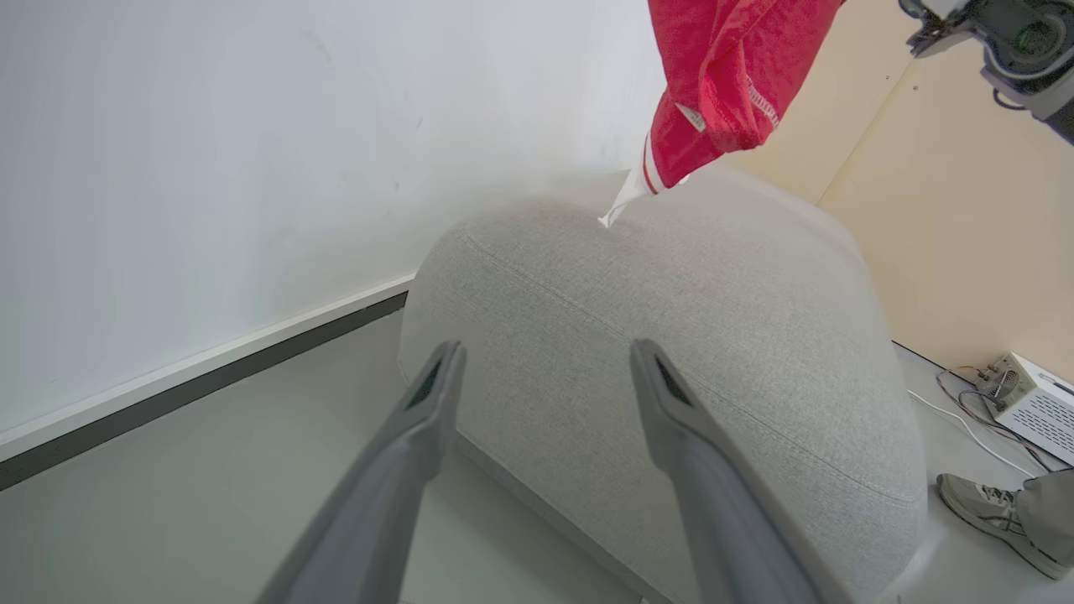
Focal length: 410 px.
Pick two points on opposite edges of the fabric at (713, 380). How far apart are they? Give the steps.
Real size ≈ 49.7 cm
Edge pixels: (501, 209), (915, 544)
Size in the image = √((915 − 501)² + (544 − 209)²) = 533 px
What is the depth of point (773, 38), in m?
0.227
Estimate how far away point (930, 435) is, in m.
1.053
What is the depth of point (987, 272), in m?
1.284
